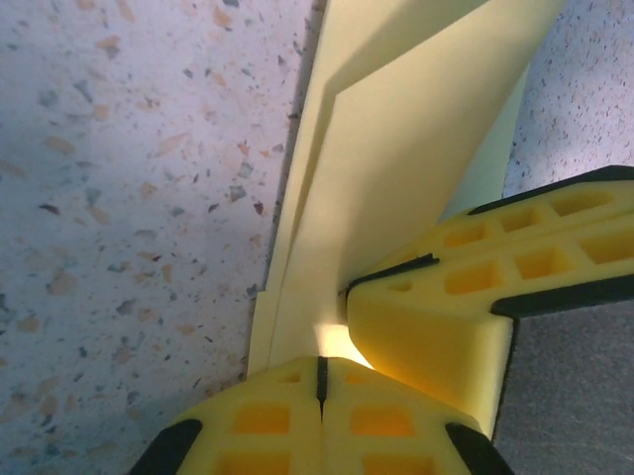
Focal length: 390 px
How far to go forward till I'm level with the paper at pixel (414, 78) (cm)?

2.5 centimeters

Seen from my wrist camera, is the paper at pixel (414, 78) above or below my line, and how far (cm)?

up by 6.5 centimeters

Is the paper at pixel (414, 78) on the gripper's right or left side?

right

